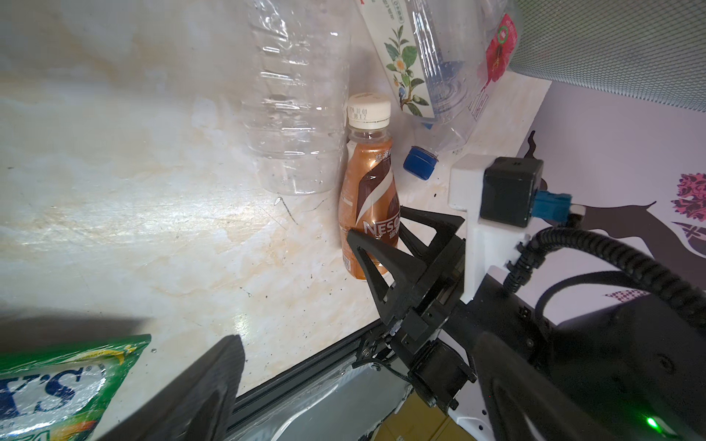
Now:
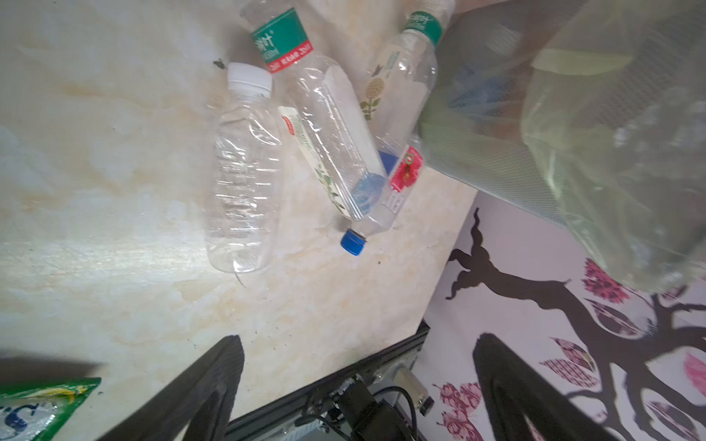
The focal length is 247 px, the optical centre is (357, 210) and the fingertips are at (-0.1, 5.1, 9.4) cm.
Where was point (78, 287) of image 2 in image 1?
[95, 224]
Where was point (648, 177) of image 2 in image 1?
out of view
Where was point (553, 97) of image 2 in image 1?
out of view
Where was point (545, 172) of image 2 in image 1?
out of view
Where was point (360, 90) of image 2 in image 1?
out of view
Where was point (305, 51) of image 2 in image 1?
out of view
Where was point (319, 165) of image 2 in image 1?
[399, 34]
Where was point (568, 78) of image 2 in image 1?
out of view
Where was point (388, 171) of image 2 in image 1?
[484, 52]
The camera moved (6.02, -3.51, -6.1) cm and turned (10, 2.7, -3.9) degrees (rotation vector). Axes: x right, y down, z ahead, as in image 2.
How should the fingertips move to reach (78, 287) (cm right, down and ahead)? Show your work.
Same point in image 1: (95, 224)
Lens distortion: small, but non-square pixels can throw off triangulation
Depth by eye ≈ 18.9 cm
Right of the camera ≈ -21.4 cm
Down from the camera ≈ 5.6 cm
From the fingertips = (right, down, depth) - fingertips = (-21.4, 5.6, 18.9) - (-0.1, 5.1, 9.4) = (-21.3, 0.5, 9.5) cm
Would closing now pinch that exact spot? no
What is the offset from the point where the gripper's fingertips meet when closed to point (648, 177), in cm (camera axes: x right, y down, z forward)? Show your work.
Same point in image 1: out of view, so can't triangulate
Depth by eye ≈ 15.8 cm
Right of the camera ≈ 18.7 cm
Down from the camera ≈ -1.9 cm
From the fingertips = (right, down, depth) - fingertips = (18.7, -1.9, 15.8) - (-0.1, 5.1, 9.4) = (18.8, -7.0, 6.4) cm
Would closing now pinch that exact spot? no
